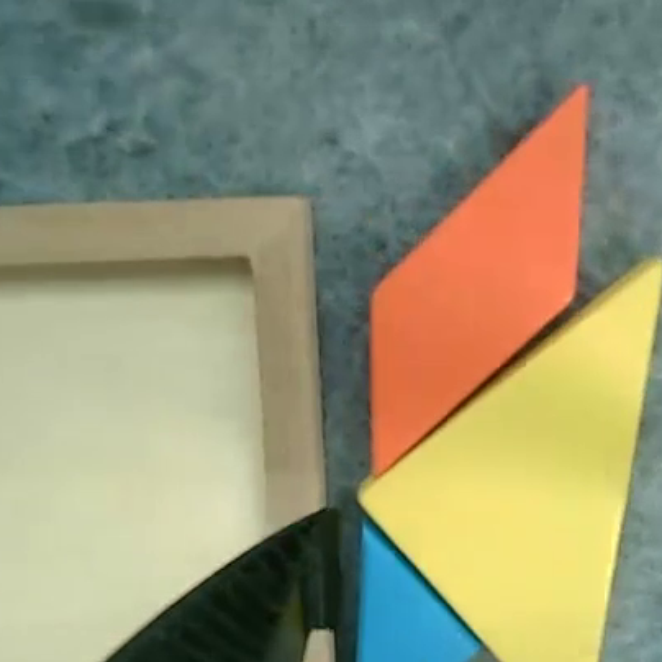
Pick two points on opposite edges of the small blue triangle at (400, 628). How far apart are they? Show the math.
True size ~ 2.1 cm
Opposite edges: (357, 627), (467, 631)
Size in pixels = sqrt((467 - 357)**2 + (631 - 627)**2) = 110 px
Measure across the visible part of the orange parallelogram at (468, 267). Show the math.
True size ~ 2.5 cm
Opposite edges: (431, 230), (535, 334)
Size in pixels = sqrt((535 - 431)**2 + (334 - 230)**2) = 147 px
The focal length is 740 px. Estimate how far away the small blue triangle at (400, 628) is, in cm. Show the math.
Distance from the camera = focal length * true size / size in pixels = 740 * 2.1 / 110 = 14.1 cm
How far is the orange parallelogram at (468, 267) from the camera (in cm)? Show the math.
Distance from the camera = focal length * true size / size in pixels = 740 * 2.5 / 147 = 12.6 cm
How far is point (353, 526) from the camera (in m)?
0.15
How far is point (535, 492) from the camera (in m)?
0.14
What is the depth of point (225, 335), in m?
0.14
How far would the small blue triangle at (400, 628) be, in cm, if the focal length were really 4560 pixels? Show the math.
Distance from the camera = focal length * true size / size in pixels = 4560 * 2.1 / 110 = 87.1 cm
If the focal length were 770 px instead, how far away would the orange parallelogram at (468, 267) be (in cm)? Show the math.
Distance from the camera = focal length * true size / size in pixels = 770 * 2.5 / 147 = 13.1 cm
